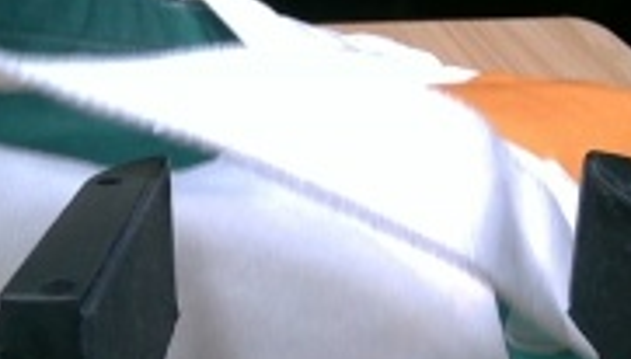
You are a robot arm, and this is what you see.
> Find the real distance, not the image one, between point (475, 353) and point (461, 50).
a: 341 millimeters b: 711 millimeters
a: 341 millimeters
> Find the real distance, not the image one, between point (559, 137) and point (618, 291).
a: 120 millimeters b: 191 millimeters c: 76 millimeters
b: 191 millimeters
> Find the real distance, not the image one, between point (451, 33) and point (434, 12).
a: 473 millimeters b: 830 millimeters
b: 830 millimeters
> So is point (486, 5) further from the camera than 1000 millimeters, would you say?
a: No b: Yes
b: Yes
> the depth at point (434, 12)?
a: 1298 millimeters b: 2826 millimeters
a: 1298 millimeters
